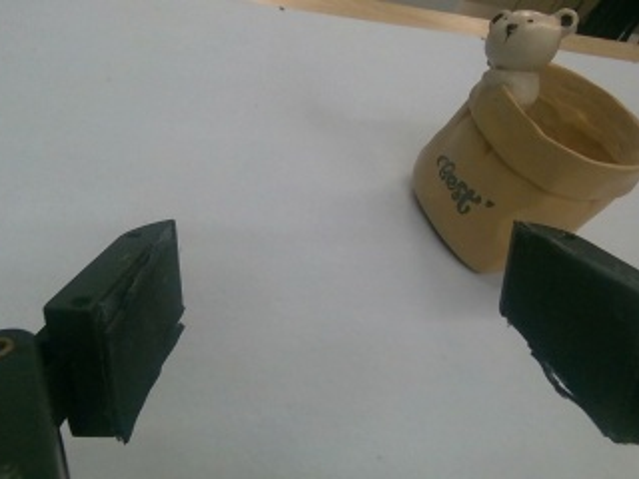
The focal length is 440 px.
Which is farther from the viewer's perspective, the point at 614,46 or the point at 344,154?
the point at 614,46

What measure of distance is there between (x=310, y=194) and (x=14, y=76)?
0.172 meters

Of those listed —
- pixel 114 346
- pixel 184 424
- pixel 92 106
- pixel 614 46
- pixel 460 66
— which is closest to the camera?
pixel 114 346

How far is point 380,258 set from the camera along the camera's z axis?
0.689 ft

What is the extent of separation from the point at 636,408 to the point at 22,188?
0.707 feet

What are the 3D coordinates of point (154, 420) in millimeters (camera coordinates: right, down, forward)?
(-54, 59, 138)

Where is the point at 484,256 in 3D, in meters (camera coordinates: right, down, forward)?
(0.078, 0.008, 0.209)

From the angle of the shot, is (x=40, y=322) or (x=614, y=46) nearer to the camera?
(x=40, y=322)

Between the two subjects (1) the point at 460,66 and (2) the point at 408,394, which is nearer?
(2) the point at 408,394

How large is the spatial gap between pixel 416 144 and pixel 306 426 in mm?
193

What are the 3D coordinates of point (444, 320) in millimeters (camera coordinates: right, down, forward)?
(55, 36, 196)

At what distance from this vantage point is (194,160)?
219 millimetres

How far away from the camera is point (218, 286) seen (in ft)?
0.578

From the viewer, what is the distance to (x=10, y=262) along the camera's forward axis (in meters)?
0.158

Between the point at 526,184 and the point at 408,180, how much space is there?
0.082m

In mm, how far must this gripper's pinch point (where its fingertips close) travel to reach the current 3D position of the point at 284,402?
66

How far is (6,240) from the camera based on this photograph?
16.3cm

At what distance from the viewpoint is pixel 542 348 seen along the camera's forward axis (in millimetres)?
88

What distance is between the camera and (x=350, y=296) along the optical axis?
0.191 m

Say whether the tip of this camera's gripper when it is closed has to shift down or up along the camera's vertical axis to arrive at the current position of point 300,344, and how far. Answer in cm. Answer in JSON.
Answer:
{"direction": "down", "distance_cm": 3.4}

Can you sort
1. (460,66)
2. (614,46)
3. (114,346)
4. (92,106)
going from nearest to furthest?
(114,346), (92,106), (460,66), (614,46)

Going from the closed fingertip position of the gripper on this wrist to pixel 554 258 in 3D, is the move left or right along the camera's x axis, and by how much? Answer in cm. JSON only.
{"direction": "right", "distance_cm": 4.1}

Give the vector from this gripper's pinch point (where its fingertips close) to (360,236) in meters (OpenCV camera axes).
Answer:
(0.016, -0.009, 0.102)

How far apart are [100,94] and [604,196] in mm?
249

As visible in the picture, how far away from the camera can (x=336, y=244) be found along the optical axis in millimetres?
208

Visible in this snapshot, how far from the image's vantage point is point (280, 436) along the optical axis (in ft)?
0.479

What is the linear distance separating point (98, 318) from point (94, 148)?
6.77 inches
